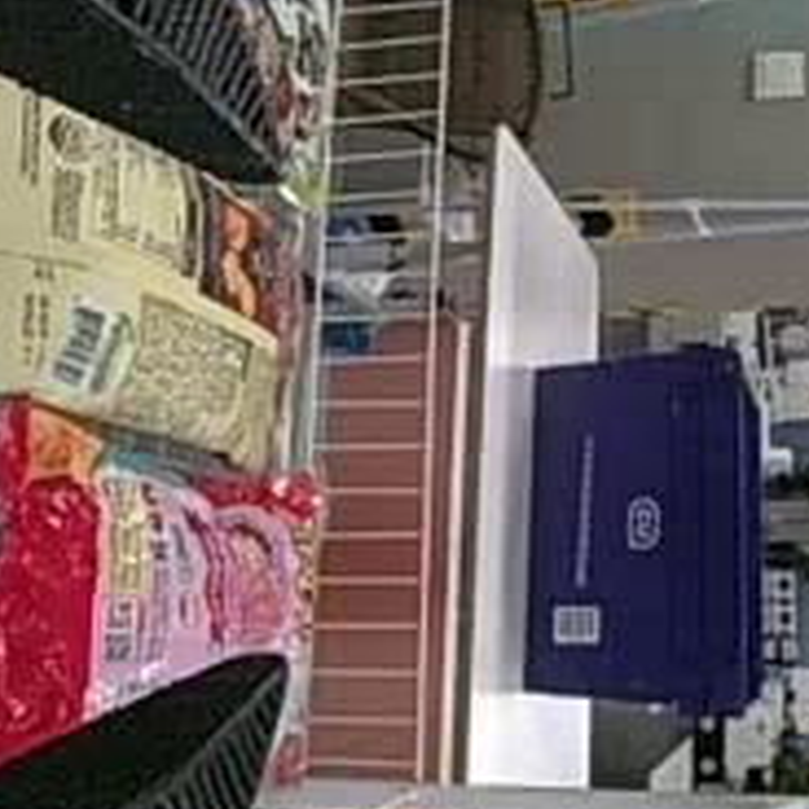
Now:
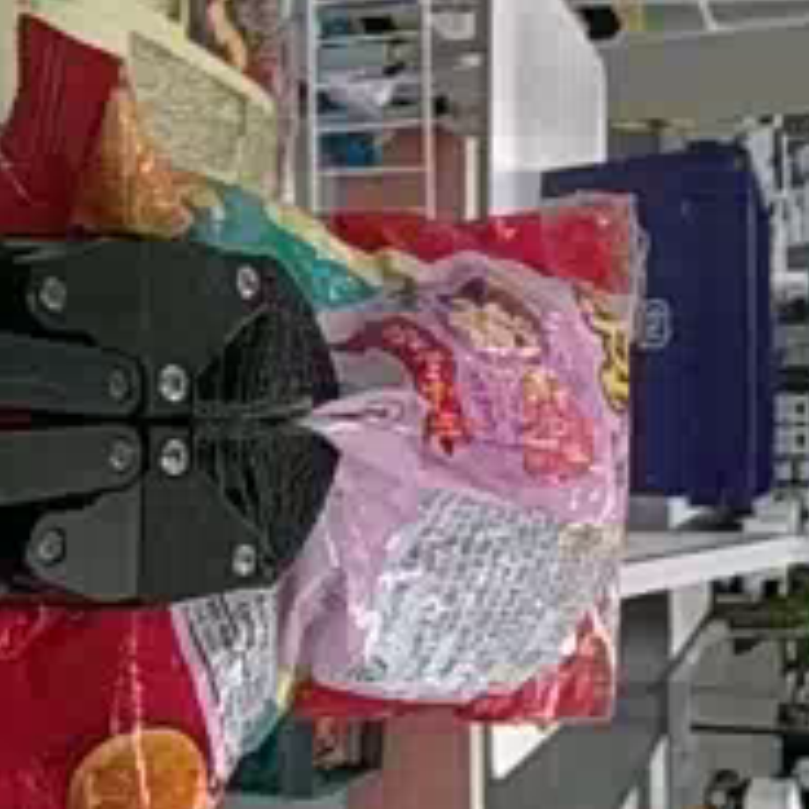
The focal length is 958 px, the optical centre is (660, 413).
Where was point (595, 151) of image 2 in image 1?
[587, 351]
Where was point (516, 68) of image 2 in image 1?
[515, 271]
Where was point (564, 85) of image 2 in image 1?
[561, 285]
